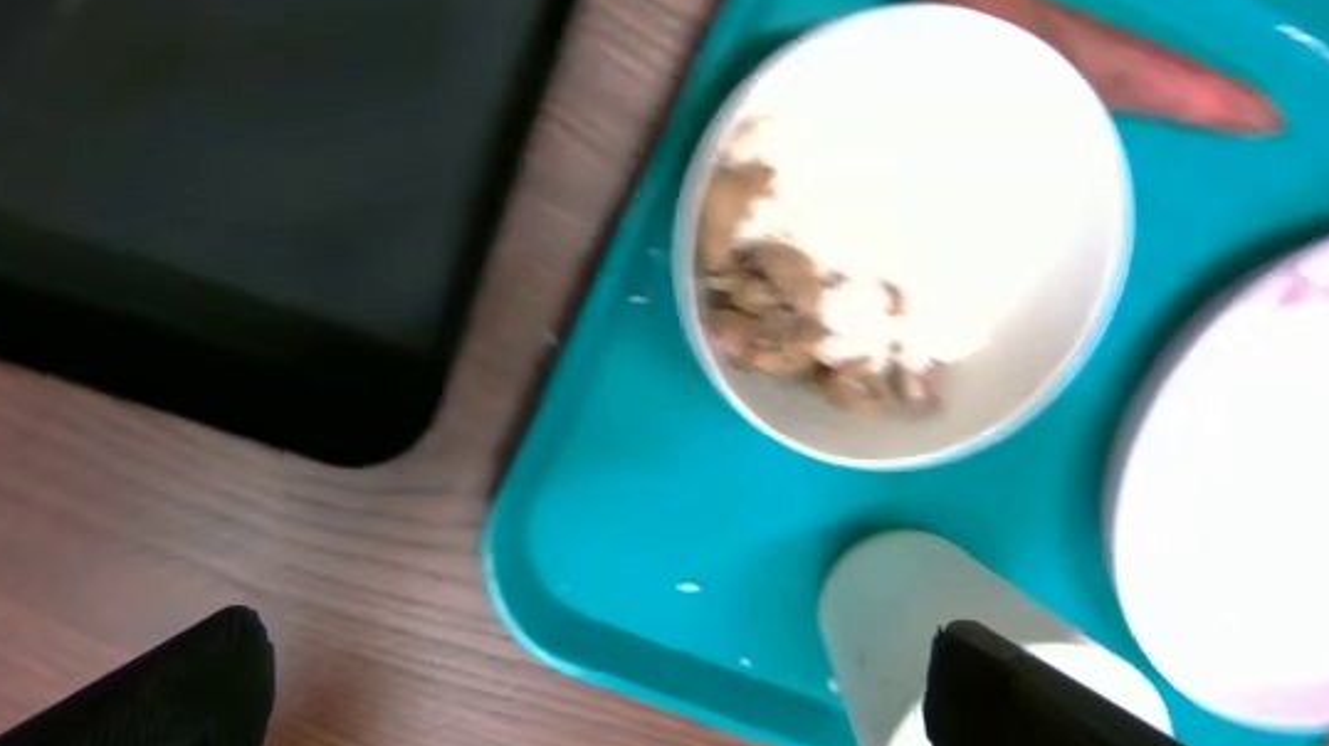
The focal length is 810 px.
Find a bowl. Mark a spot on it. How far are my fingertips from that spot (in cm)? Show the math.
Where the fingertips would meet: pixel (594, 651), depth: about 9.5 cm
Bowl: pixel (959, 117), depth: about 22.1 cm
Ahead = object depth - fingertip depth = 22.1 - 9.5 = 12.6 cm
Right of the fingertips: about 10.0 cm
Down from the fingertips: about -10.3 cm
Distance = sqrt(ahead^2 + right^2 + down^2) = sqrt(12.6^2 + 10.0^2 + (-10.3)^2) = 19.1 cm
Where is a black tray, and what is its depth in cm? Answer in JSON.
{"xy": [169, 122], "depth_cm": 23.0}
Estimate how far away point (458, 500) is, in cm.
27.0
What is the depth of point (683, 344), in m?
0.258
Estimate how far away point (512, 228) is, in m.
0.248
